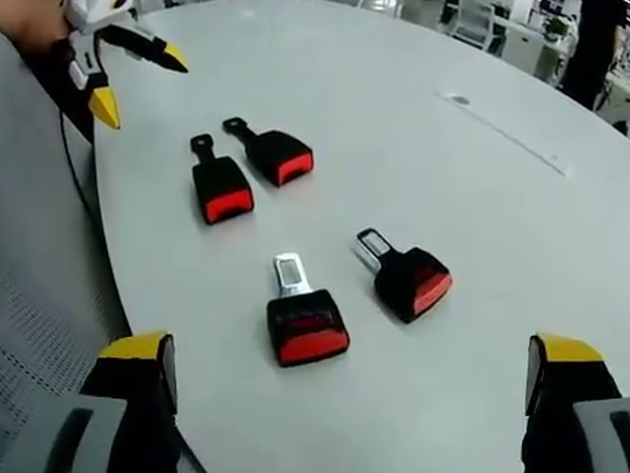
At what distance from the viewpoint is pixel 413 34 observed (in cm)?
89.2

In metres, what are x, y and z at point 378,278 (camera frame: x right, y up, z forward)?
(0.050, -0.034, 0.243)

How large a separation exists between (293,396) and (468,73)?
0.887 metres

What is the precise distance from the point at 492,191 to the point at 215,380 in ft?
1.231

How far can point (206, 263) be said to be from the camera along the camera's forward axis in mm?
255

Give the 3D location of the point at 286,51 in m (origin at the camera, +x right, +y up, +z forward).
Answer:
(-0.075, 0.432, 0.635)

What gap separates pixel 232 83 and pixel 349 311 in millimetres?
468

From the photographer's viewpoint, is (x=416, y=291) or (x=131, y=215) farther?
(x=131, y=215)

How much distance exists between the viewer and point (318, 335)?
20.1 cm

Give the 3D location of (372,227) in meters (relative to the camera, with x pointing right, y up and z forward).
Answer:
(0.056, 0.009, 0.297)

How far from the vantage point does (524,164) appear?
41.4 centimetres

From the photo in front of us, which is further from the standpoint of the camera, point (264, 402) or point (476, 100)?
point (476, 100)

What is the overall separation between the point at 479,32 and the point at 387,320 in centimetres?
408.7

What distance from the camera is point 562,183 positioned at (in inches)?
15.45

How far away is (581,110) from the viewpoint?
76.1 cm

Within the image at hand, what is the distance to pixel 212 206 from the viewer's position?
0.888 feet

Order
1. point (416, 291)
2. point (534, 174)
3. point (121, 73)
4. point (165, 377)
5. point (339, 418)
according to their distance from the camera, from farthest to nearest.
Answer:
point (121, 73), point (534, 174), point (416, 291), point (339, 418), point (165, 377)

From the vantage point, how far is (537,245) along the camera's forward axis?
11.54 inches

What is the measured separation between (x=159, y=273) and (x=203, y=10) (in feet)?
4.405

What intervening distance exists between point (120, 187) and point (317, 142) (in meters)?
0.258

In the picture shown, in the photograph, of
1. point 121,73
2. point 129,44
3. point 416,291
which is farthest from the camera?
point 121,73

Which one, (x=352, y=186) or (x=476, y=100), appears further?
(x=476, y=100)

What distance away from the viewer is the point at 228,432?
0.167 metres
